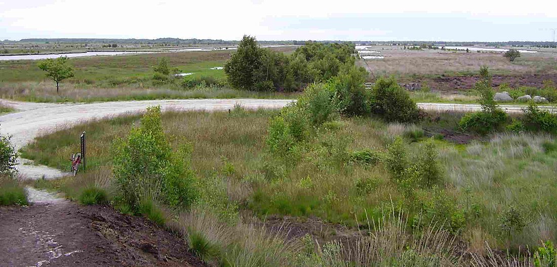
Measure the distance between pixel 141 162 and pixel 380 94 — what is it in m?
15.7

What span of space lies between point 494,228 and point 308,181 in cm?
408

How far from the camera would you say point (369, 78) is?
45312 millimetres

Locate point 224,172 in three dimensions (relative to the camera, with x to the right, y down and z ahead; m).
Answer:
(-1.34, 0.96, 12.04)

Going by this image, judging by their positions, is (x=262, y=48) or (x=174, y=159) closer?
(x=174, y=159)

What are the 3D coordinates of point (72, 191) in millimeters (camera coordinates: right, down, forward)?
(-3549, 1008, 8375)

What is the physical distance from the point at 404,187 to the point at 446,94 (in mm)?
25315

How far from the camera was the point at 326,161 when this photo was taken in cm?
1289

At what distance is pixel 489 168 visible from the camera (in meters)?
13.7

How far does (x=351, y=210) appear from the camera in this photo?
10125mm

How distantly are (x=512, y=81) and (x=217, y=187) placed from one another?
1823 inches

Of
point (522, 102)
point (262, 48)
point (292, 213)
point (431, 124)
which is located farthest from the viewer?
point (262, 48)

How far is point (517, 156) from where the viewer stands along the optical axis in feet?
51.1

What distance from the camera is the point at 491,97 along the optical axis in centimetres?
1941

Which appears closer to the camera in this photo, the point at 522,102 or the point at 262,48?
the point at 522,102

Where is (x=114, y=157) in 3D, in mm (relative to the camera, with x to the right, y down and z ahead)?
(-2840, 408, 8422)

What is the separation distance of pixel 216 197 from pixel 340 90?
1398 cm

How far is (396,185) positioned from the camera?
11.2 metres

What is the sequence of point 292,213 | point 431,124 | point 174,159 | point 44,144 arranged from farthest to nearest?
point 431,124
point 44,144
point 292,213
point 174,159

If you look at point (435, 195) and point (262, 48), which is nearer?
point (435, 195)

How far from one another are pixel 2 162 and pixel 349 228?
268 inches

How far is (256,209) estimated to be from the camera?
34.0 feet

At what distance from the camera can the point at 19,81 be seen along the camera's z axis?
43.6 m
